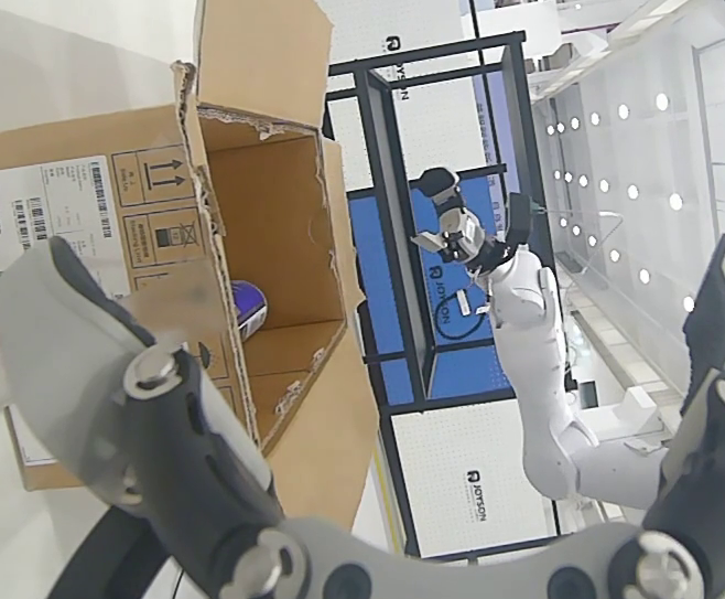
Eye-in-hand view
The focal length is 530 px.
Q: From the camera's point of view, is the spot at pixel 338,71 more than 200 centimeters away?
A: nope
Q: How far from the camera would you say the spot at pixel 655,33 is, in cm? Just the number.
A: 505.1
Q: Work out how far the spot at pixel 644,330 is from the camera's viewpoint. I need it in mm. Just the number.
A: 6150
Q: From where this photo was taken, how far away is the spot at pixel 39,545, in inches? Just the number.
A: 15.9
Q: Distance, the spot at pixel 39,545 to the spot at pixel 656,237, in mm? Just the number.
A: 6616
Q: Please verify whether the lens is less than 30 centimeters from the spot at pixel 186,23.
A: nope
